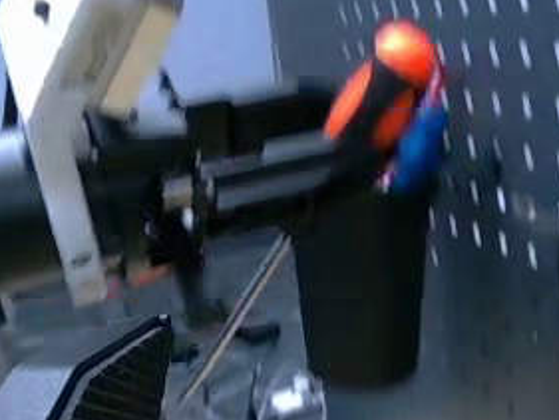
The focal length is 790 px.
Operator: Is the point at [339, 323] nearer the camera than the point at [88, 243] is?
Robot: no
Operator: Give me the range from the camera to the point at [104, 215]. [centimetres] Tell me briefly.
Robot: The distance between the lens and the point at [104, 215] is 23.4 centimeters.
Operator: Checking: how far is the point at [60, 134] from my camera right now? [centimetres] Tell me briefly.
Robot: Seen from the camera, the point at [60, 134] lies at a depth of 20.7 centimeters.
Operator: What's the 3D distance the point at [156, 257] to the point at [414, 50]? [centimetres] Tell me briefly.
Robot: As the crow flies, the point at [156, 257] to the point at [414, 50] is 10.6 centimeters.
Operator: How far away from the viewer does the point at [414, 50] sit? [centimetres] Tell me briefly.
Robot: The point at [414, 50] has a depth from the camera of 25.7 centimeters.
